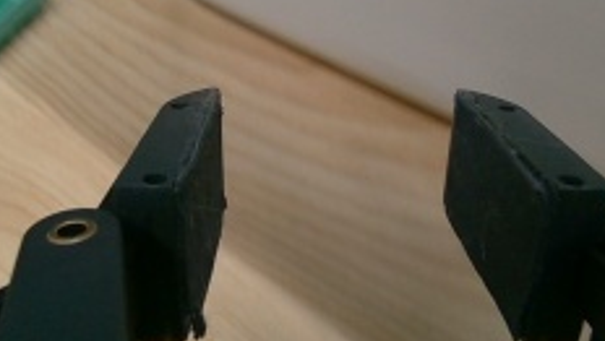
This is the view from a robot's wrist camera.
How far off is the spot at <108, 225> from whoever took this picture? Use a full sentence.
The range from the camera to the spot at <108, 225> is 7.0 cm.
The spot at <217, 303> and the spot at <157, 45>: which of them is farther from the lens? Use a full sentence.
Given the spot at <217, 303> and the spot at <157, 45>, the farther one from the lens is the spot at <157, 45>.
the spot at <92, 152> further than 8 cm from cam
yes
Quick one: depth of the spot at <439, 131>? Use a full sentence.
Along the camera's viewing axis, the spot at <439, 131> is 19.6 cm out.
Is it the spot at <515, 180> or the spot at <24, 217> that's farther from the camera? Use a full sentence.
Depth comparison of the spot at <515, 180> and the spot at <24, 217>: the farther is the spot at <24, 217>.
